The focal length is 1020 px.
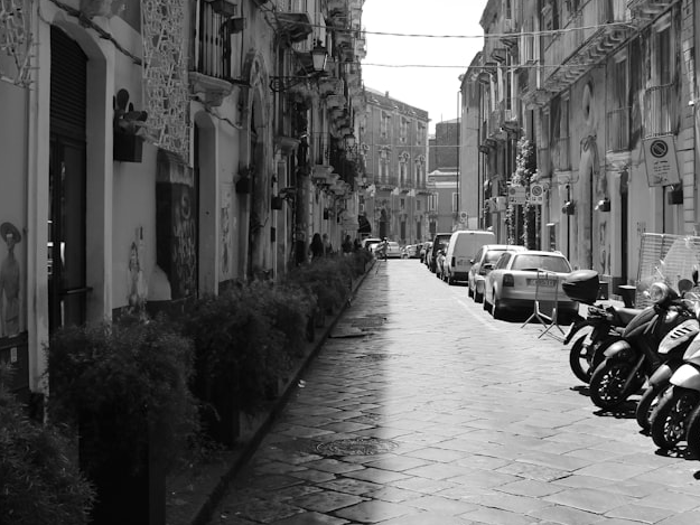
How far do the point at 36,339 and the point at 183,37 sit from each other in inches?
226

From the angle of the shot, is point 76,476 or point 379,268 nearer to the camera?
point 76,476

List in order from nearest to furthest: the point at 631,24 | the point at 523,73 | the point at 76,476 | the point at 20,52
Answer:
the point at 76,476 < the point at 20,52 < the point at 631,24 < the point at 523,73

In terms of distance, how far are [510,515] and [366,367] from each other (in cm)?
679

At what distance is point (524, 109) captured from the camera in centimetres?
3949

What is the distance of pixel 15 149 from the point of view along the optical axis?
6.69 metres

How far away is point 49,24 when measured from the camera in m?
7.51

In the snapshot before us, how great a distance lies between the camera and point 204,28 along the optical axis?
12.8 metres

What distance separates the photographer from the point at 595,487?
250 inches

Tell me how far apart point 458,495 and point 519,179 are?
3416 cm

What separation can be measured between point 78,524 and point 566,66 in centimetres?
2667

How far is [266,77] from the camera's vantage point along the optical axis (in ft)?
63.1

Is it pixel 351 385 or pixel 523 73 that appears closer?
pixel 351 385

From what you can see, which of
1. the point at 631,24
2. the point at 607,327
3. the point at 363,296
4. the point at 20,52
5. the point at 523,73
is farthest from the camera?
the point at 523,73

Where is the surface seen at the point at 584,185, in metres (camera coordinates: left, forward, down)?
(-6.62, 28.56, -2.19)

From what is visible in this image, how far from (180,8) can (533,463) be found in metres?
6.93

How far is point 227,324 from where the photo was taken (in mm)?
6838

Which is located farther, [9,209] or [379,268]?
[379,268]

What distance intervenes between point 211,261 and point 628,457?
26.4ft

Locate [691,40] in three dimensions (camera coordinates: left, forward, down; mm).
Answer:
(-6191, 18137, -4018)

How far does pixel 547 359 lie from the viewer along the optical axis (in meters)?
13.3

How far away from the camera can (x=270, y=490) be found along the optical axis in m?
6.36

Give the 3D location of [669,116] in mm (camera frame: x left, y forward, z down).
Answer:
(-6230, 19594, -2841)
